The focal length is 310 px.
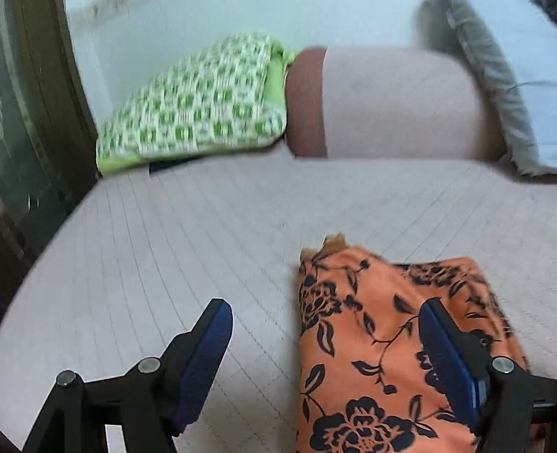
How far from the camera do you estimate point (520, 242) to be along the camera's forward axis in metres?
0.381

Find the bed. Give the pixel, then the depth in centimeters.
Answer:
[173,238], 51.9 centimeters

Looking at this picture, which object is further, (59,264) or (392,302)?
(59,264)

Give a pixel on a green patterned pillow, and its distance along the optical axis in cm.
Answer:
[193, 102], 64.7 cm

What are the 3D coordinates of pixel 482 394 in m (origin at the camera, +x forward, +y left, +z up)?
(0.059, -0.052, -0.045)

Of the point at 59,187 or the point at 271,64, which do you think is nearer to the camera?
the point at 271,64

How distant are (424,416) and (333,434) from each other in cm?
7.8

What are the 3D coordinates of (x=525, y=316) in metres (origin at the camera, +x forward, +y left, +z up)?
(0.290, -0.310, -0.120)

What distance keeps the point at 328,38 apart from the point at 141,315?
0.861m

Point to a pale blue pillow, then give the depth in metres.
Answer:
[551,77], 0.416 metres

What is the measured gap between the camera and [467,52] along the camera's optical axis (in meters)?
0.547

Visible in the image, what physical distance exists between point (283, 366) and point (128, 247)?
367 millimetres

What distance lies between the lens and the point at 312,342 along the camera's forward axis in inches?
10.30

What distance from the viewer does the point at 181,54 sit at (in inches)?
35.82

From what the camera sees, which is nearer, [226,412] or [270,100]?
[226,412]

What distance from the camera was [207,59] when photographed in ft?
2.285

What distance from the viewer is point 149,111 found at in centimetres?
67.0

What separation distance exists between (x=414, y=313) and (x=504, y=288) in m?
0.168

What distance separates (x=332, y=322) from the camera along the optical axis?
274 mm

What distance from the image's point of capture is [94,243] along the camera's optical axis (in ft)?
1.810
